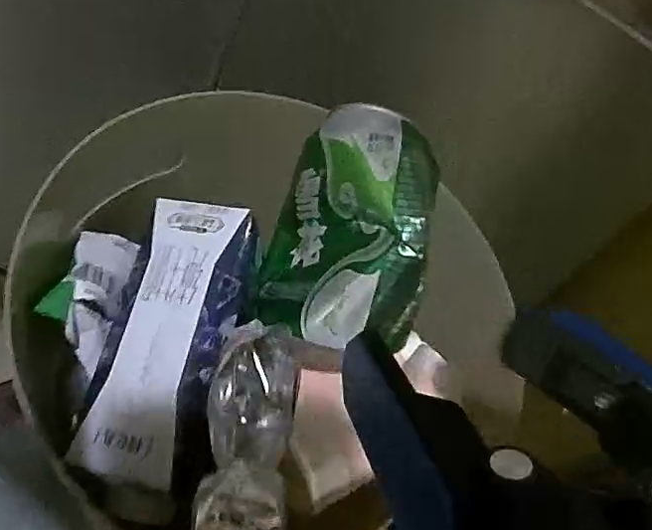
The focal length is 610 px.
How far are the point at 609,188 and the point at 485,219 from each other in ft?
0.367

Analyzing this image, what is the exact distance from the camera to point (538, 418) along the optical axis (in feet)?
1.841

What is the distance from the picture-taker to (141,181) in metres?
0.274

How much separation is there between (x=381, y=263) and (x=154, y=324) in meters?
0.089

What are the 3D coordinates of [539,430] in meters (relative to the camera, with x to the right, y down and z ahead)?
(0.212, 0.159, 0.550)

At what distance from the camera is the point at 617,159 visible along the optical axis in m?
0.437

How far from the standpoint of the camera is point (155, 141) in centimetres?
26.3

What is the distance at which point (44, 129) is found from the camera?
1.645 ft

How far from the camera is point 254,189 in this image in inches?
12.11

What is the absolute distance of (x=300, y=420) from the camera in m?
0.226

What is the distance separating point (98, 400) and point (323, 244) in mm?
106

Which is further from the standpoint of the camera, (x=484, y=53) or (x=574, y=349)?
(x=484, y=53)

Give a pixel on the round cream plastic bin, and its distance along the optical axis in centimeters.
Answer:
[473,232], 28.9 centimeters

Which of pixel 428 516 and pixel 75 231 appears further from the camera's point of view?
pixel 75 231

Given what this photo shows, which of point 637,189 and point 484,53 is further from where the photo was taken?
point 637,189

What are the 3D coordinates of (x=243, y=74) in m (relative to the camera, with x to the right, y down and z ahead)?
(-0.058, -0.138, 0.424)

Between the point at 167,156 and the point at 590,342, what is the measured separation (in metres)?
0.203

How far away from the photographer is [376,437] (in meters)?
0.108
